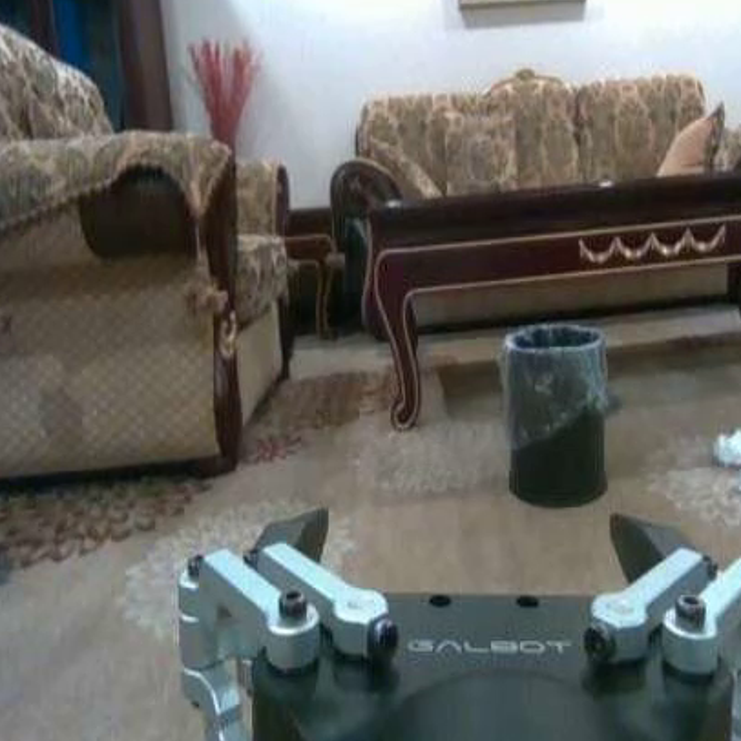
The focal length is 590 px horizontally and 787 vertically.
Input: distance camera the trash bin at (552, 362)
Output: Depth: 47.9 in.
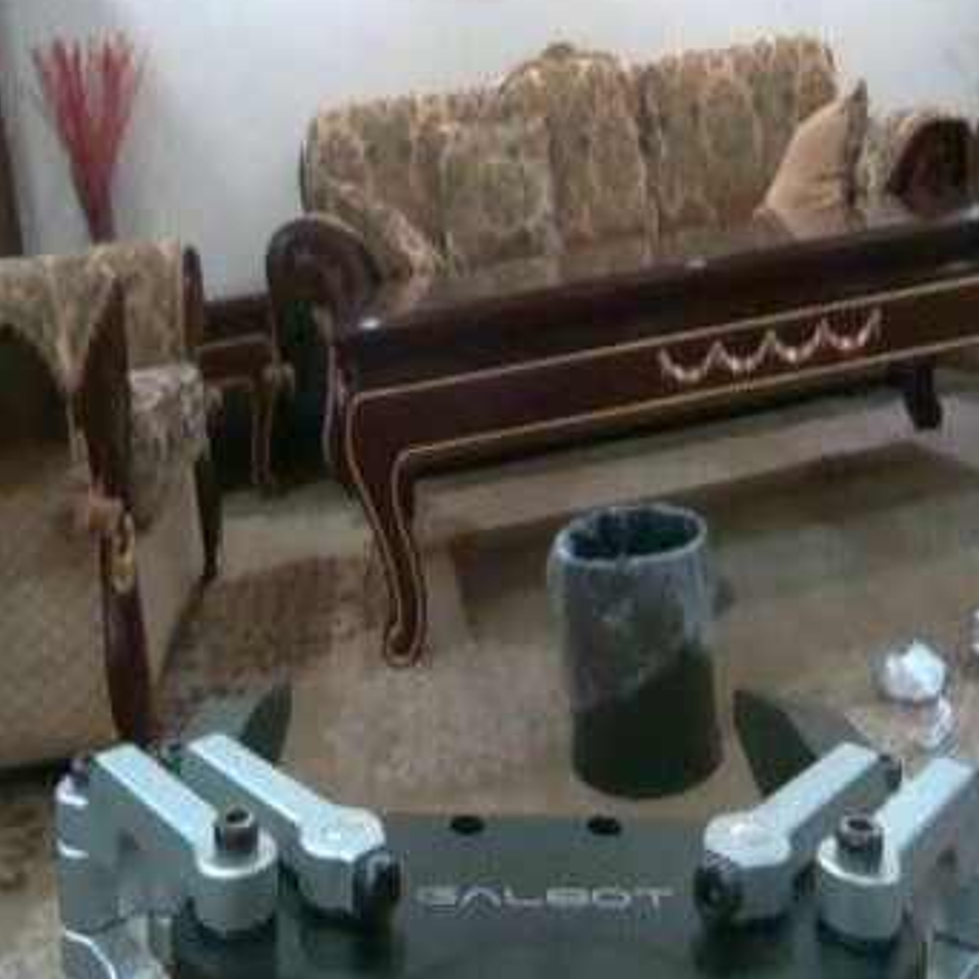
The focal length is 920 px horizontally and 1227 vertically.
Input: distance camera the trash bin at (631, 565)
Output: Depth: 49.5 in.
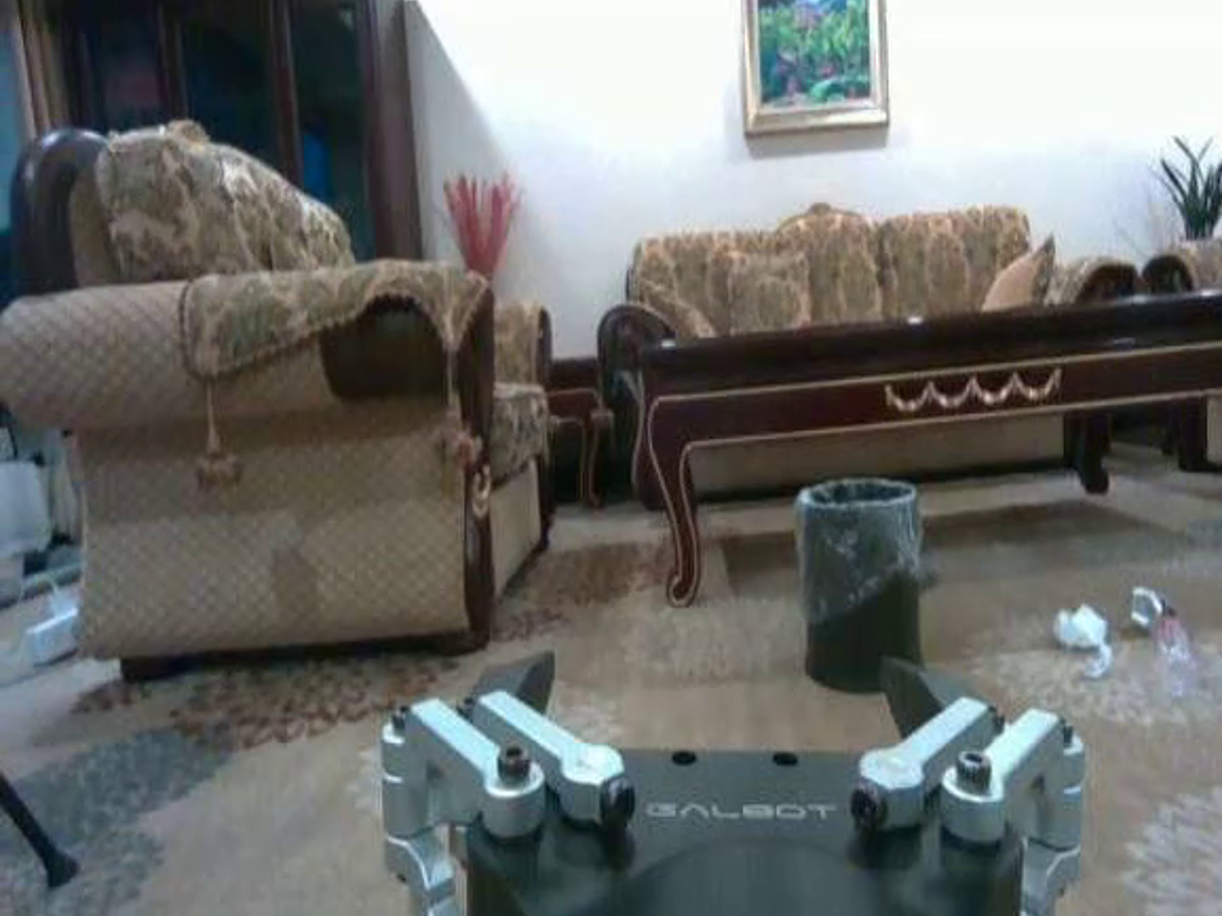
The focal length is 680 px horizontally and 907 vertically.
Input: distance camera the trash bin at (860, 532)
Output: Depth: 47.0 in.
